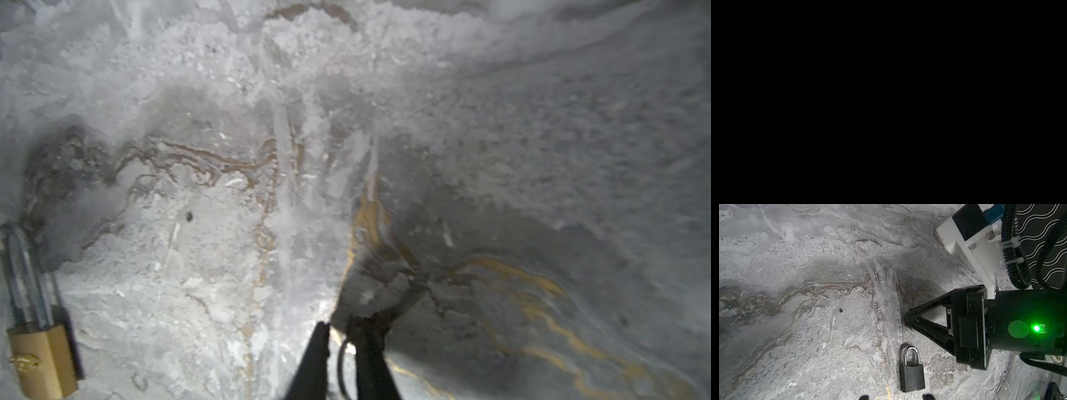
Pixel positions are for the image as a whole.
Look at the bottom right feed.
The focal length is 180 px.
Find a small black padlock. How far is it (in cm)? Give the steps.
Position in the image: (911, 372)
Edges: (899, 368), (923, 366)
Size in the image = √((923 − 899)² + (368 − 366)²) = 24 px
True size ≈ 3.2 cm
Depth = focal length × true size / size in the image = 180 × 3.2 / 24 = 24.0 cm
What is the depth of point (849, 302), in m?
0.213
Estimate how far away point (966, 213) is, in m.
0.174
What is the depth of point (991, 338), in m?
0.173
